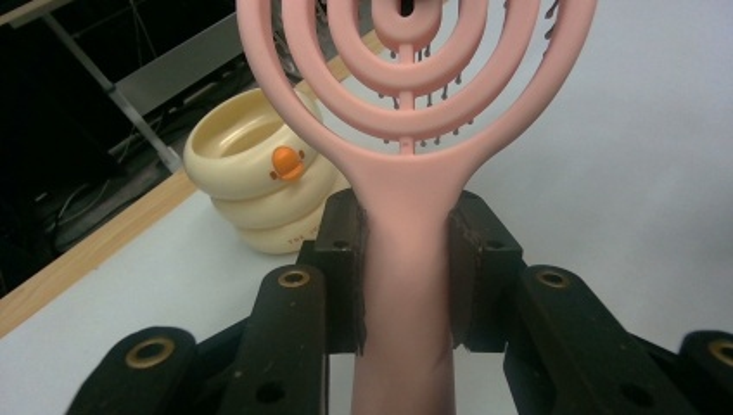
the point at (44, 197) depth (from camera) (cm) = 169.9
the point at (28, 85) depth (from camera) (cm) = 122.0
the handle at (403, 286) depth (from camera) (cm) = 8.9
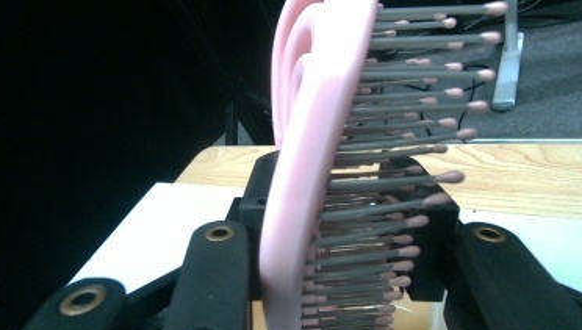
the pink hairbrush at (321, 132) depth (from camera) (cm) = 5.7
the point at (8, 247) depth (from camera) (cm) = 88.9
the point at (581, 227) depth (from camera) (cm) = 21.2
